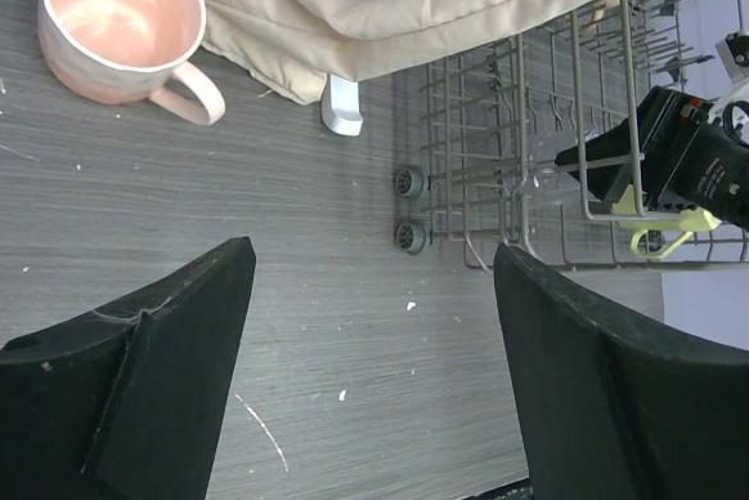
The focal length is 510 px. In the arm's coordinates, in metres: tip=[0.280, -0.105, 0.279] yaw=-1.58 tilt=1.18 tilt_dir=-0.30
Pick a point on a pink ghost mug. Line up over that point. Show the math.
Pink ghost mug: at (120, 3)
Going straight down, the gripper lands at: (162, 275)
Error right in the image ≈ -0.052 m
Error up in the image ≈ 0.189 m
Image right, in the arm's axes = (cos(yaw), sin(yaw)) = (cos(-1.58), sin(-1.58)) = (-0.009, -1.000)
Image up, in the arm's axes = (-sin(yaw), cos(yaw)) = (1.000, -0.009)
Move = error right · image right + error up · image up = -0.052 · (-0.009, -1.000) + 0.189 · (1.000, -0.009) = (0.189, 0.050) m
Goal = tip + move = (0.280, -0.105) + (0.189, 0.050) = (0.469, -0.055) m
Length of the move = √(0.189² + 0.050²) = 0.196 m
Lined up to begin with (within 0.02 m)? 0.196 ≥ 0.02, so no
